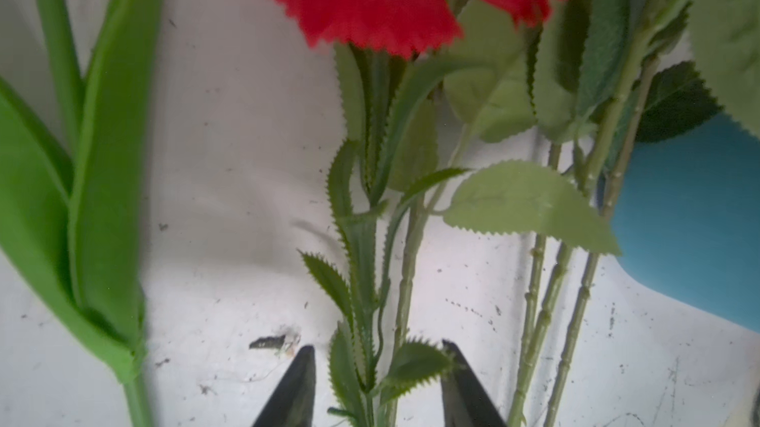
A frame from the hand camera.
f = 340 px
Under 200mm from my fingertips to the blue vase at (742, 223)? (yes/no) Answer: yes
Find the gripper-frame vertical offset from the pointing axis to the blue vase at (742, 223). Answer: up: 24mm
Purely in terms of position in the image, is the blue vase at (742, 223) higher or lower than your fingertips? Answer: higher
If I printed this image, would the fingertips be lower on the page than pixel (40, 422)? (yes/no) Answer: no
